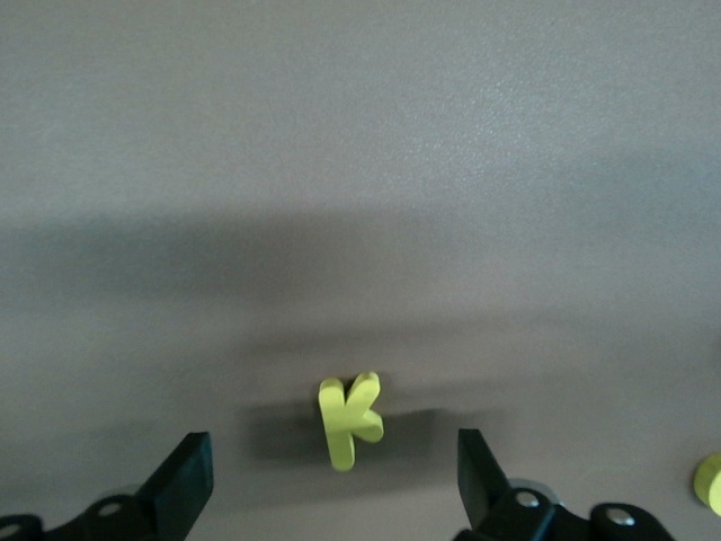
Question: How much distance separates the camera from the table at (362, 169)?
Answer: Around 146 millimeters.

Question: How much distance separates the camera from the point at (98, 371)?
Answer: Around 155 millimeters.

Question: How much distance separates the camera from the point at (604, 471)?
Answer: Around 172 millimeters.

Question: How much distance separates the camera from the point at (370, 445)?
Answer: Around 166 millimeters.

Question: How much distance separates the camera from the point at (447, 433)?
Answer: Around 166 millimeters.

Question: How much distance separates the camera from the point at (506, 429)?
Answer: Around 167 millimeters.

